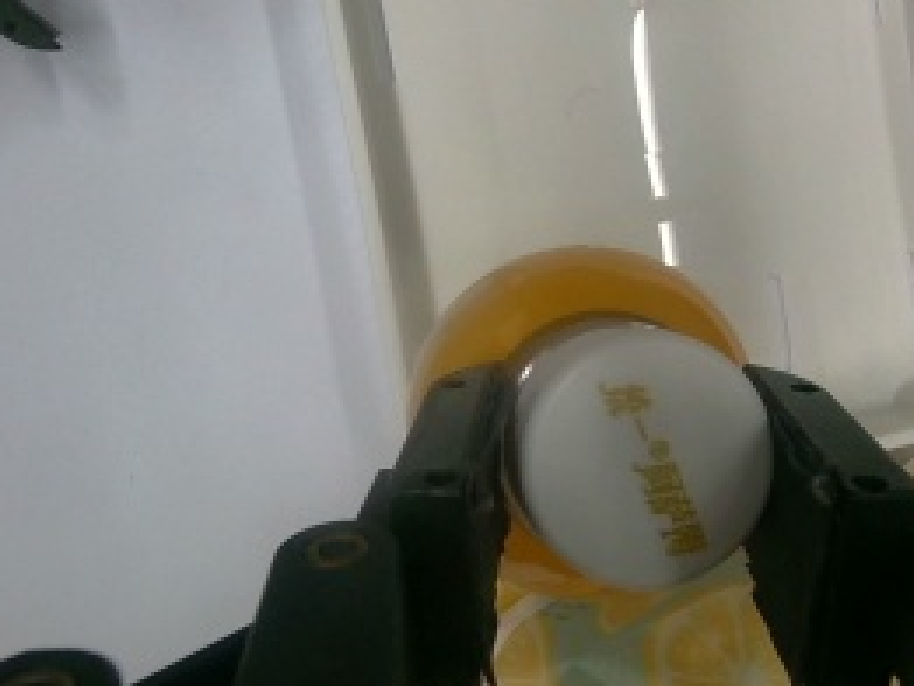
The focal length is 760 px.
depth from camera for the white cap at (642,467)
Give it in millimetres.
about 90 millimetres

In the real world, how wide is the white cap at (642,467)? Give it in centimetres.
about 3.0 centimetres

